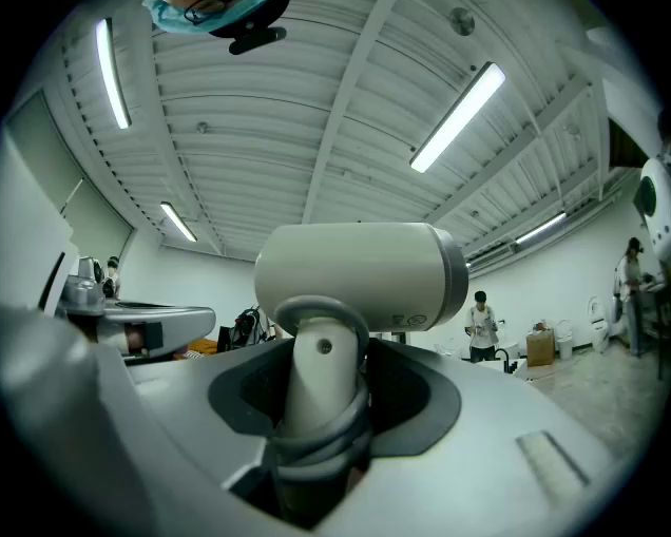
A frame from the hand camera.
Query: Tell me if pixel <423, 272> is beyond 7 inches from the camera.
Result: No
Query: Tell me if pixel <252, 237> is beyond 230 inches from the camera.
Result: No
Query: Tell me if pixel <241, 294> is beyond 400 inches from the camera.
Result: No
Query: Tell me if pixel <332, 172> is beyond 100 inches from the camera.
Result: No
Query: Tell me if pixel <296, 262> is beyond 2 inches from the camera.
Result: Yes
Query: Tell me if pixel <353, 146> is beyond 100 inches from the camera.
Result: No
